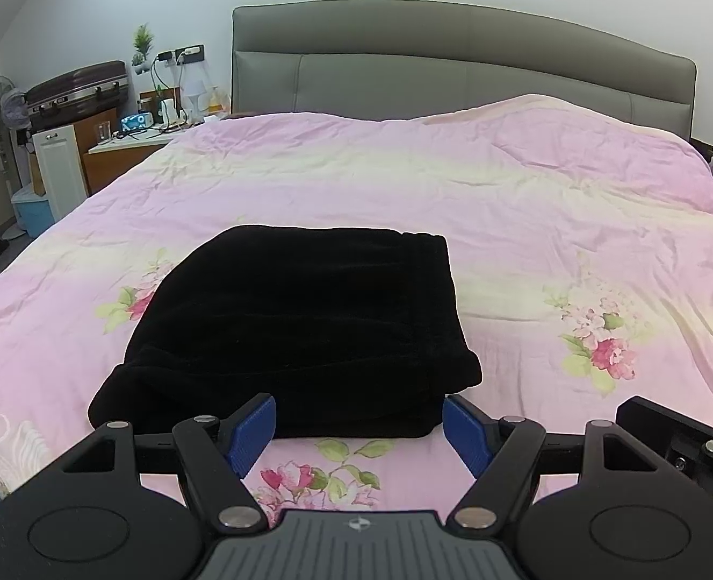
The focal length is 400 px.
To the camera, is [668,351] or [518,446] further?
[668,351]

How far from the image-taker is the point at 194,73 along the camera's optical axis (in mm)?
1597

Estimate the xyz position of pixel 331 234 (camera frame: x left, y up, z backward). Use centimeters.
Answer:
(3.0, 6.4, -46.1)

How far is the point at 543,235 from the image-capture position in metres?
0.633

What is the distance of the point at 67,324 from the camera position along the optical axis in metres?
0.437

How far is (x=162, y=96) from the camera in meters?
1.660

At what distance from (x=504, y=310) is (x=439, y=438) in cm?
21.3

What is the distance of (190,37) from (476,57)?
4.307ft

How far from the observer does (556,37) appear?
3.528 ft

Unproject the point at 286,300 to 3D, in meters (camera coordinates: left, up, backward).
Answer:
(0.070, -0.010, -0.397)

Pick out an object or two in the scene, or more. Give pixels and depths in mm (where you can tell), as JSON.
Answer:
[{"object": "grey padded headboard", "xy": [465, 70], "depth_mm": 1211}, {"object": "fan", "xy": [2, 107]}, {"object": "suitcase", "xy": [78, 91], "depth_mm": 1381}, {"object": "pink floral bedspread", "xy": [545, 226], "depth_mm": 657}]

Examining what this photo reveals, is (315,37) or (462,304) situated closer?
(462,304)

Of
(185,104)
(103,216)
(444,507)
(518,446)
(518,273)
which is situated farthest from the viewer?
(185,104)

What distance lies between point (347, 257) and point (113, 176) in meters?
1.652

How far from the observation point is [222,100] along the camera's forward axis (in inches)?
63.55

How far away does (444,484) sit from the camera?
0.989 feet

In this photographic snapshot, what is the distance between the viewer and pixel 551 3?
1.079m

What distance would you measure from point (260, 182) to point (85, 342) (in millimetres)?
532
